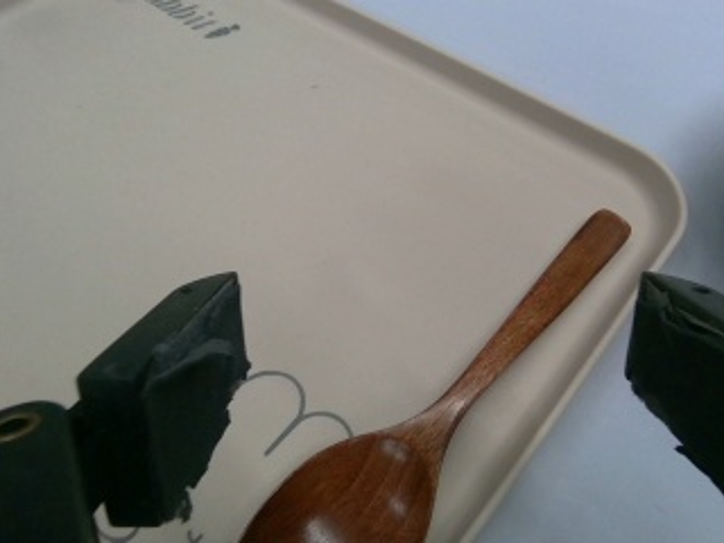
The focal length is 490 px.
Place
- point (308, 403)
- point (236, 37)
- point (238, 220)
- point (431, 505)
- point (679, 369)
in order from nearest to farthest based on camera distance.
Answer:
point (679, 369)
point (431, 505)
point (308, 403)
point (238, 220)
point (236, 37)

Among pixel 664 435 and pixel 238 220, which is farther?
pixel 238 220

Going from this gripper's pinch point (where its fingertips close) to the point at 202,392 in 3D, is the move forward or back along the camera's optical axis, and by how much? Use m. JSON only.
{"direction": "back", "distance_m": 0.034}

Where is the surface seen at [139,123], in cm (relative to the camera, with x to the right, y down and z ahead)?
(-10.9, -7.3, 24.8)

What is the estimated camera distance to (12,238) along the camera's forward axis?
217 millimetres

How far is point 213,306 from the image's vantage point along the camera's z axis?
0.276 ft

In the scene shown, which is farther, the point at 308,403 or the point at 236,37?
the point at 236,37

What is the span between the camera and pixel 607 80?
0.240 metres

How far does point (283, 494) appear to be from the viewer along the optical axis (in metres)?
0.139

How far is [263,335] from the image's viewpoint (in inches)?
7.12

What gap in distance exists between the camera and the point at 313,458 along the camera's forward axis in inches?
5.75

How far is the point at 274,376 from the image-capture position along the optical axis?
172 millimetres

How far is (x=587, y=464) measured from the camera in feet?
0.491

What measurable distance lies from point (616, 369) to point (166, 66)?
10.35 inches

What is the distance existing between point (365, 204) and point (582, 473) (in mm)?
128

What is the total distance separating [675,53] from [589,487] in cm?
22.9

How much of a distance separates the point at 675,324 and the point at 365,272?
4.88 inches

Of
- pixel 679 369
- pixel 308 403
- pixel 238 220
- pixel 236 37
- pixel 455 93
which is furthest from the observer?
pixel 236 37

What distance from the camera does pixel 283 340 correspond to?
0.588 ft

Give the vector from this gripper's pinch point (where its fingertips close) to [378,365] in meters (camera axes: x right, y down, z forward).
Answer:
(-0.010, 0.026, 0.059)

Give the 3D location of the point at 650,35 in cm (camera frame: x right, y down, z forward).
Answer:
(15.8, -12.9, 25.7)

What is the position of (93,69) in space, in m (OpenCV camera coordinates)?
(-0.145, -0.110, 0.275)

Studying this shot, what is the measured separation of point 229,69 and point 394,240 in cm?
14.2

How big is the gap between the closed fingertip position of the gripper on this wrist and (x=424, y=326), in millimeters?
67

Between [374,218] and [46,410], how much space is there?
151mm

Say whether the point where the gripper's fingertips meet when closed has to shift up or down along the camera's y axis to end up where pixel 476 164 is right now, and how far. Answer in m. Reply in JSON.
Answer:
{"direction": "up", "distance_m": 0.054}

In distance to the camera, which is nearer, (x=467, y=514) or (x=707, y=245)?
(x=467, y=514)
